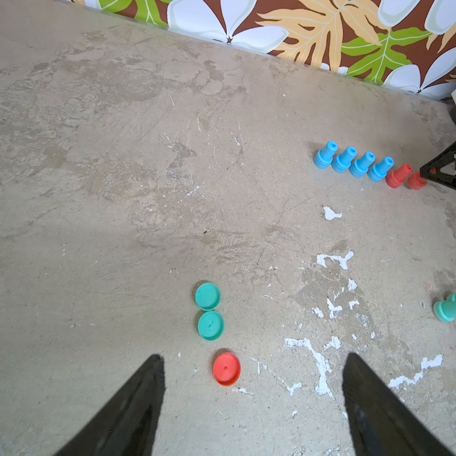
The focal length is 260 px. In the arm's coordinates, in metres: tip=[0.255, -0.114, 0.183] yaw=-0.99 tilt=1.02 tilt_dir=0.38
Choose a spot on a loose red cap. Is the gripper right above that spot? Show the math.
Loose red cap: pixel (226, 369)
Spot straight below the gripper: (199, 376)
Offset right in the image: about 0.025 m
Offset up in the image: about 0.005 m
Image right, in the arm's axes = (cos(yaw), sin(yaw)) = (cos(-0.99), sin(-0.99)) = (0.549, -0.836)
Image up, in the arm's axes = (-sin(yaw), cos(yaw)) = (0.836, 0.549)
Move = offset right * image right + offset up * image up = 0.025 * (0.549, -0.836) + 0.005 * (0.836, 0.549) = (0.018, -0.018) m
Target = tip + move = (0.255, -0.114) + (0.018, -0.018) = (0.273, -0.132) m
Distance to move = sqrt(0.018^2 + (-0.018)^2) = 0.025 m
Lined up (within 0.02 m)? 0.025 >= 0.02, so no
